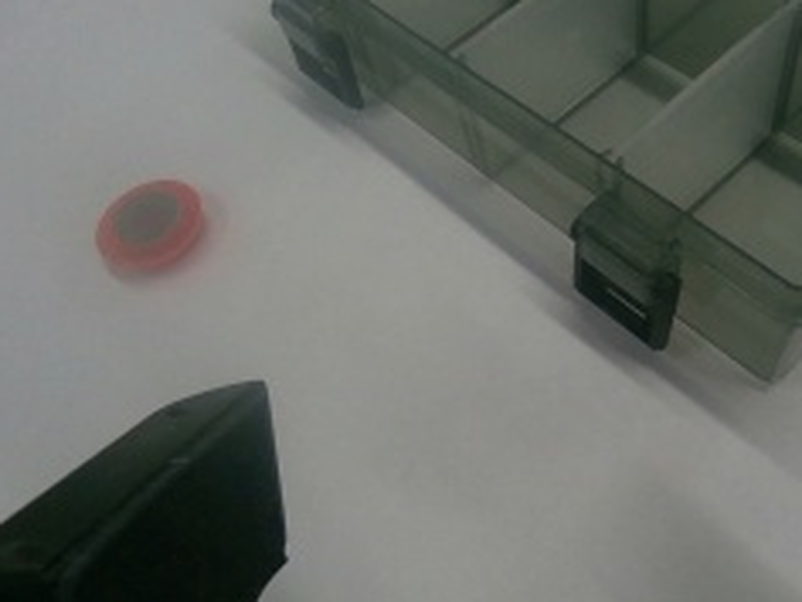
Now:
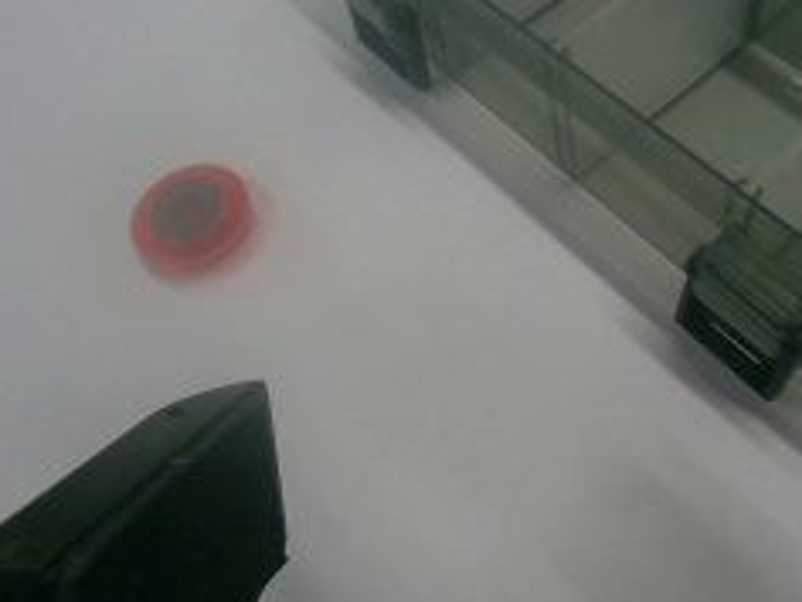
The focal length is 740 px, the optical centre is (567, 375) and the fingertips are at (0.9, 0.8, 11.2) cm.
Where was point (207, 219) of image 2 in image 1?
[165, 227]
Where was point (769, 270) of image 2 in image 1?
[636, 227]
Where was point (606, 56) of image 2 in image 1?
[501, 62]
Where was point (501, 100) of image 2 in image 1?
[424, 113]
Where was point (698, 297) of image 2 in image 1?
[585, 260]
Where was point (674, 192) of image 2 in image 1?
[566, 175]
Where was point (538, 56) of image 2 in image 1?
[441, 64]
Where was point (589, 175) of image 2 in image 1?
[503, 173]
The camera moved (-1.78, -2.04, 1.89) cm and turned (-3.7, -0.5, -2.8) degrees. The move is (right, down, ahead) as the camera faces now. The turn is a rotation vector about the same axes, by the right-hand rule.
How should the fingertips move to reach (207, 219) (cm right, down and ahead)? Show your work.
Match in image 1: (165, 227)
Lens distortion: small
With the camera's turn undone = (165, 227) rotated by (3.7, 0.5, 2.8) degrees = (176, 158)
Disparity in y = 158 - 219 = -61 px
Pixels from centre = 158 - 375 = -217 px
Depth = (focal length × move down - pixels from centre × move ahead) / disparity = (740 × (-2.04) - (-217) × 1.89) / (-61) = (-1509.6 - (-410.13)) / (-61) = -1099.47 / (-61) = 18.0 cm
Right of the camera = (x - centre x) × depth / focal length = (207 - 567) × 18.0 / 740 = -8.8 cm
Down from the camera = (y - centre y) × depth / focal length = (219 - 375) × 18.0 / 740 = -3.8 cm
From the fingertips = (right, down, depth) - fingertips = (-8.8, -3.8, 18.0) - (0.9, 0.8, 11.2) = (-9.7, -4.6, 6.8) cm
Would the fingertips close on that exact spot? no
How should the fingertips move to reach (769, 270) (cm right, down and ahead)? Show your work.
Match in image 1: (636, 227)
Lens distortion: small
With the camera's turn undone = (636, 227) rotated by (3.7, 0.5, 2.8) degrees = (652, 180)
Disparity in x = 652 - 769 = -117 px
Pixels from centre = 652 - 567 = 85 px
Depth = (focal length × move right - pixels from centre × move ahead) / disparity = (740 × (-1.78) - 85 × 1.89) / (-117) = (-1317.2 - 160.65) / (-117) = -1477.85 / (-117) = 12.6 cm
Right of the camera = (x - centre x) × depth / focal length = (769 - 567) × 12.6 / 740 = 3.4 cm
Down from the camera = (y - centre y) × depth / focal length = (270 - 375) × 12.6 / 740 = -1.8 cm
From the fingertips = (right, down, depth) - fingertips = (3.4, -1.8, 12.6) - (0.9, 0.8, 11.2) = (2.5, -2.6, 1.4) cm
Would the fingertips close on that exact spot? no
